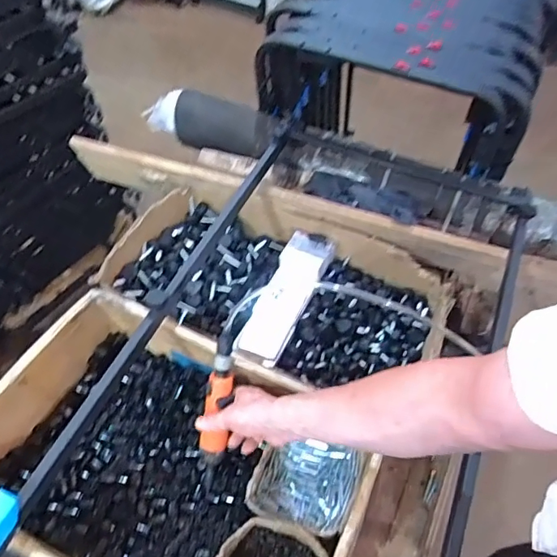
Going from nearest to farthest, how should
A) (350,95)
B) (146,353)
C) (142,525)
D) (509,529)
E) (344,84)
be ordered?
(509,529)
(142,525)
(146,353)
(344,84)
(350,95)

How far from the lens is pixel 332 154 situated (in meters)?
0.978

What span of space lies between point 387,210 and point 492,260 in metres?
0.212

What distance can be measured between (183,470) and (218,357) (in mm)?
201

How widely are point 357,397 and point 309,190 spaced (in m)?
0.526

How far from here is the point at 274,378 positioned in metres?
0.744

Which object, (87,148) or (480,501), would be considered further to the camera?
(87,148)

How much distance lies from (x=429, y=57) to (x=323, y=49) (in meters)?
0.186

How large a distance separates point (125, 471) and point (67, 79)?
1.178m

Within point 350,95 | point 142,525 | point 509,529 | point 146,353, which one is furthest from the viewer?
point 350,95

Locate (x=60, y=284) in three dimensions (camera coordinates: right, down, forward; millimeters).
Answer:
(-752, 20, 1761)

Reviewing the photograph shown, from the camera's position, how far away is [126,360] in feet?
2.351

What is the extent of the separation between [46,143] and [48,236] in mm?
346

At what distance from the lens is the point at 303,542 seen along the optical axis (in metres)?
0.712

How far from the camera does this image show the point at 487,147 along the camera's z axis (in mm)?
960

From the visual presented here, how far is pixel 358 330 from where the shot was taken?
0.927 metres

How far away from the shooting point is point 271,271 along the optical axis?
1.014 meters

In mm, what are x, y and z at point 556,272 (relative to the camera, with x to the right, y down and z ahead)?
(499, -10, 893)

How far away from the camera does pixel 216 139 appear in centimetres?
113.3

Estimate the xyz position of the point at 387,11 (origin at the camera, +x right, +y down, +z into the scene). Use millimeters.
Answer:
(231, -561, 1063)

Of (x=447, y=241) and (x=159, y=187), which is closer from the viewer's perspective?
(x=447, y=241)

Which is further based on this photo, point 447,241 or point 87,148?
point 87,148

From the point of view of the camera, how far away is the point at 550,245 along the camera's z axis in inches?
36.31
